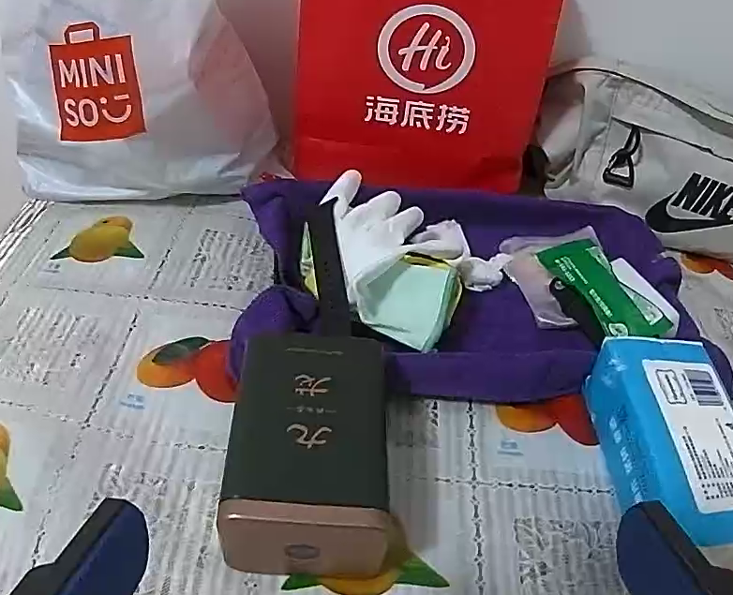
[INFO] measured depth of pixel (668, 218): 539 mm
[INFO] nearer of pixel (663, 38) and pixel (29, 323): Pixel (29, 323)
[INFO] distance between pixel (593, 405) and pixel (663, 38): 472 mm
